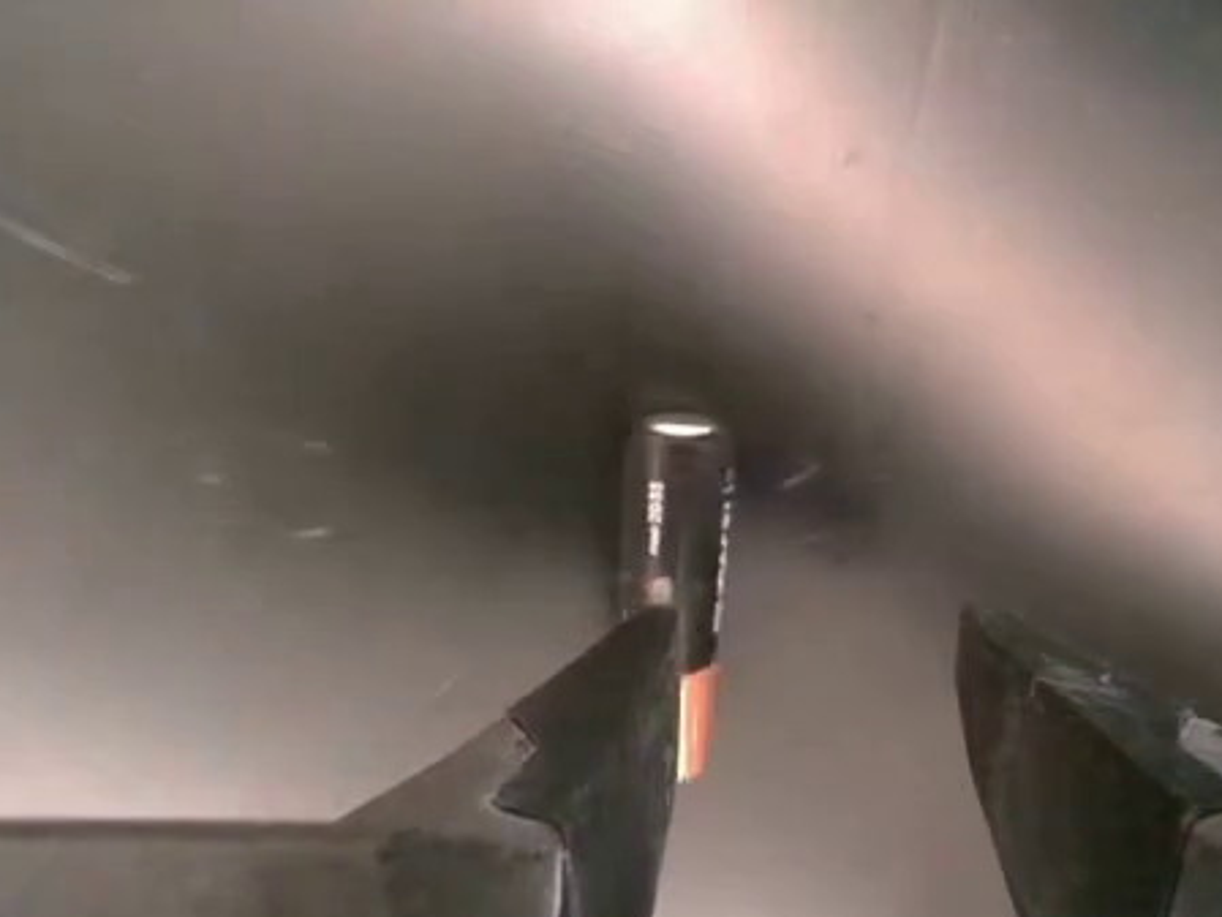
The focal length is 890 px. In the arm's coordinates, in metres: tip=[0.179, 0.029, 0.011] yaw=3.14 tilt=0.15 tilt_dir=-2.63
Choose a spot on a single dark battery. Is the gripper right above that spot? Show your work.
Single dark battery: pixel (673, 531)
Going straight down, the gripper lands at: (778, 586)
Offset right in the image ≈ -0.015 m
Offset up in the image ≈ 0.011 m
Image right, in the arm's axes = (cos(yaw), sin(yaw)) = (cos(3.14), sin(3.14)) = (-1.000, 0.002)
Image up, in the arm's axes = (-sin(yaw), cos(yaw)) = (-0.002, -1.000)
Move = offset right × image right + offset up × image up = -0.015 × (-1.000, 0.002) + 0.011 × (-0.002, -1.000) = (0.015, -0.011) m
Goal = tip + move = (0.179, 0.029) + (0.015, -0.011) = (0.194, 0.018) m
Length of the move = √(0.015² + (-0.011)²) = 0.019 m
Lined up (within 0.02 m)? 0.019 < 0.02, so yes
